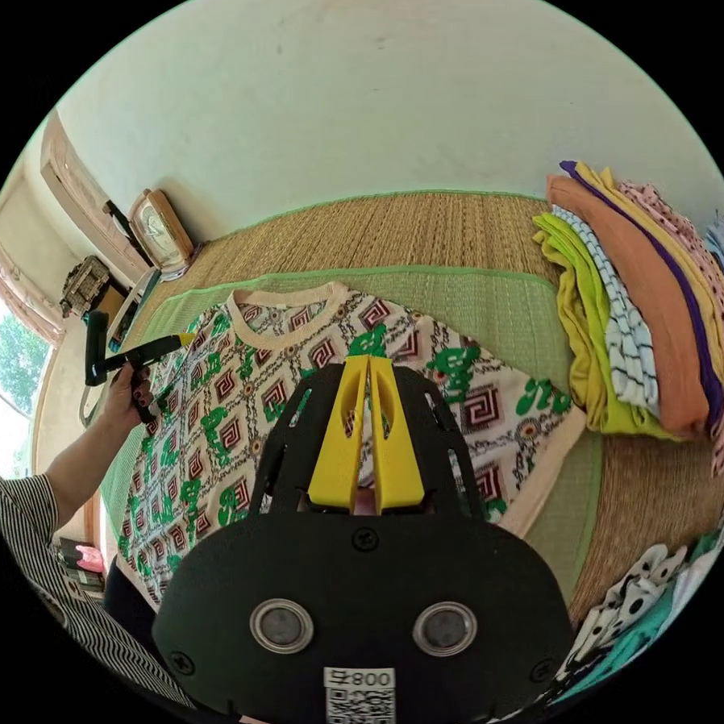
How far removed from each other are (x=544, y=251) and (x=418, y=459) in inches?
12.08

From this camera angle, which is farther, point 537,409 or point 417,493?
point 537,409

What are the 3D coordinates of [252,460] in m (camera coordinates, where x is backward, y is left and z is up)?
(-0.222, 0.123, -0.109)

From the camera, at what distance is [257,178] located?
0.41m

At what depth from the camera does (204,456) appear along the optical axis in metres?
0.24

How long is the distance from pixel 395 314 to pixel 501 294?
124 mm

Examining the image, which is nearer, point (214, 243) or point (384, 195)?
point (384, 195)

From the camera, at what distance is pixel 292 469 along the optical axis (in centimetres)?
6.5

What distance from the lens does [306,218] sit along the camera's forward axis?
0.43 metres

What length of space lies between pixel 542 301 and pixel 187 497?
19.98 inches

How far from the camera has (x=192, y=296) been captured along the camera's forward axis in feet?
1.54

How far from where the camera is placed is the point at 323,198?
17.00 inches

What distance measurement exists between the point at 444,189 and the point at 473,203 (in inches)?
2.84

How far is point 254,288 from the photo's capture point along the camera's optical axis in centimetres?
36.4

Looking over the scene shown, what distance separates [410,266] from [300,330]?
0.539 ft

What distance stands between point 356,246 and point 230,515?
40.6 cm

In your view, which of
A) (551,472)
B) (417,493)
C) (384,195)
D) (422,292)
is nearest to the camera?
(417,493)

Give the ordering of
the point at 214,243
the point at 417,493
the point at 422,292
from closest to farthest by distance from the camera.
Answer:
the point at 417,493, the point at 422,292, the point at 214,243

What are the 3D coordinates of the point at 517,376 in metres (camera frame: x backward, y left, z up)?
(-0.175, -0.140, -0.012)

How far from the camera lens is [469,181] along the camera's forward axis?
1.005 feet

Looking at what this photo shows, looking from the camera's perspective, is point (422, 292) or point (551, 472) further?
point (422, 292)

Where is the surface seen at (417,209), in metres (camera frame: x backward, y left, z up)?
(-0.333, -0.094, 0.263)

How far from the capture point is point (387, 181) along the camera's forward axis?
0.36 metres
